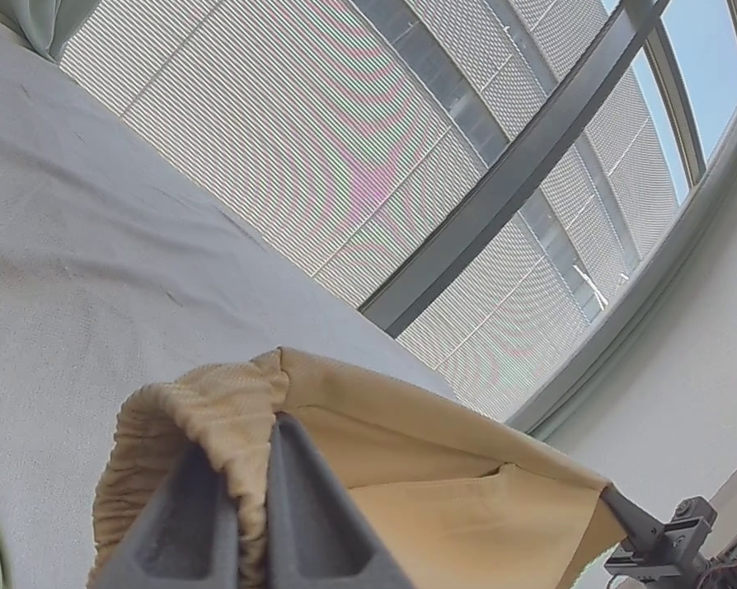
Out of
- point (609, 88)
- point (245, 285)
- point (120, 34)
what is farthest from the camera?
point (609, 88)

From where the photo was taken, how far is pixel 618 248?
1.909 meters

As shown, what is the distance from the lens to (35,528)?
0.157m

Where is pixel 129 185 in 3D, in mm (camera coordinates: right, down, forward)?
(-356, -155, 557)

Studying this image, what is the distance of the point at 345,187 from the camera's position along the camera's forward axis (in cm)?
127.5

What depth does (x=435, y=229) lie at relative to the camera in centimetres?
152.9

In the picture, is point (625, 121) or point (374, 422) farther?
point (625, 121)

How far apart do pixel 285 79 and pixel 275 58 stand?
65 mm

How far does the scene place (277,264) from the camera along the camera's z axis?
3.208 ft

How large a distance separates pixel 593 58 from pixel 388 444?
1.793m

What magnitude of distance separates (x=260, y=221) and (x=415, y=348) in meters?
0.760

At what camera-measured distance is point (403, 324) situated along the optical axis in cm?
150.4

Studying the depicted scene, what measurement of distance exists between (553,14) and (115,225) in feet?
5.253

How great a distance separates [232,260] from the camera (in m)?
0.723

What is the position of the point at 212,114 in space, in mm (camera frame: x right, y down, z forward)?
(-389, -456, 973)

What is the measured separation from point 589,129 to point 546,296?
2.221 feet

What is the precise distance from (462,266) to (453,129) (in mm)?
452

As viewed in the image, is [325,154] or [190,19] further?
[325,154]

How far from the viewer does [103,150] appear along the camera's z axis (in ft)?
1.856

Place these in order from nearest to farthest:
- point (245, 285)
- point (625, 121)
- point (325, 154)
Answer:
point (245, 285)
point (325, 154)
point (625, 121)

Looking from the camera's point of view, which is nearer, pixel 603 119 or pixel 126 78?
pixel 126 78

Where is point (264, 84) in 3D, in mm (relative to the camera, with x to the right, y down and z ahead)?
(-254, -543, 995)

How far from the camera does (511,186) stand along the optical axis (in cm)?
143.8
